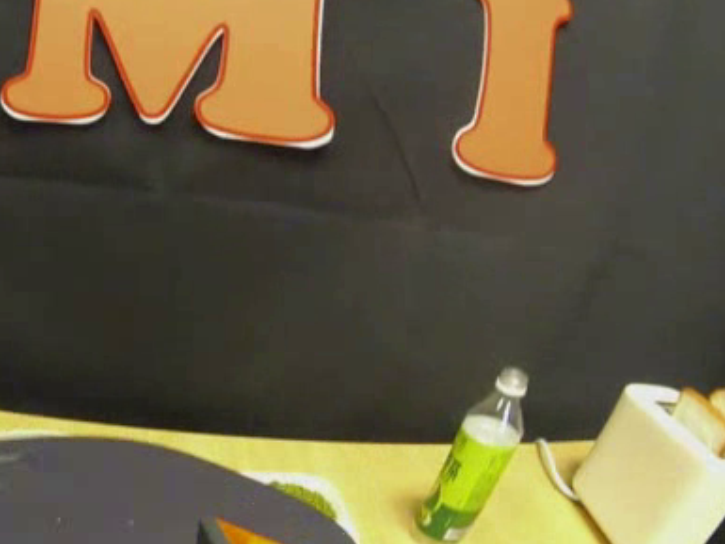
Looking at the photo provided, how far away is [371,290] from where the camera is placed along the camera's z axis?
73.5 cm

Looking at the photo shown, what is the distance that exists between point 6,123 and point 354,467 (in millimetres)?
597

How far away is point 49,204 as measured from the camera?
0.587 meters

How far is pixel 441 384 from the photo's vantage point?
81.3cm

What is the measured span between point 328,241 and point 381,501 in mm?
331

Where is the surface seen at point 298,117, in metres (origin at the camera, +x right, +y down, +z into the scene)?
(-0.060, -0.187, 0.640)

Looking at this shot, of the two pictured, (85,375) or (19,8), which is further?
(85,375)

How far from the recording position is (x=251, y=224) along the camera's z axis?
0.663 meters

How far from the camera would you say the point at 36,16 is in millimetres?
512

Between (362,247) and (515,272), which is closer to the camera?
(362,247)

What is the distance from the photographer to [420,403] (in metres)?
0.814

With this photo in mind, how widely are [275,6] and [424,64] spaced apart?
0.607 ft

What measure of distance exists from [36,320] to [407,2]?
2.023 feet

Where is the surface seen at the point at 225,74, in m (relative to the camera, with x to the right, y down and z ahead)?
(-0.129, -0.236, 0.598)

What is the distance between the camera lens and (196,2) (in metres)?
0.563

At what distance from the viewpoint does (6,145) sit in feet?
1.811

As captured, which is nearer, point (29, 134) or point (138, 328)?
point (29, 134)

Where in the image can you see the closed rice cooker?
[6, 522]
